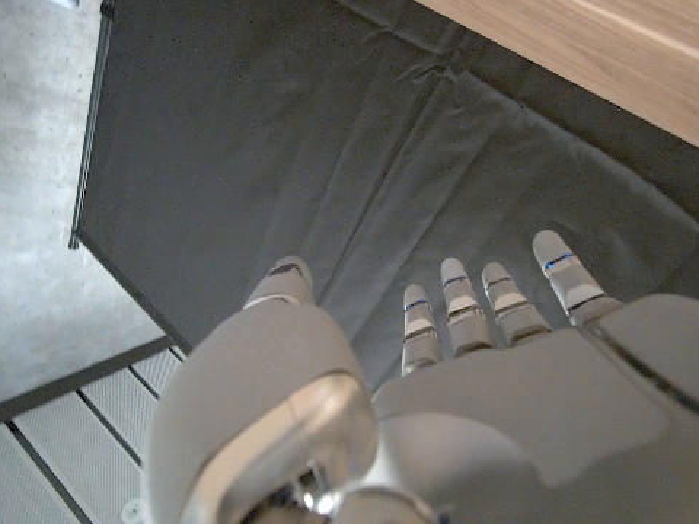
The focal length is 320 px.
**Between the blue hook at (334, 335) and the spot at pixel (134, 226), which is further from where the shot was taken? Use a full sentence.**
I can't spot any blue hook.

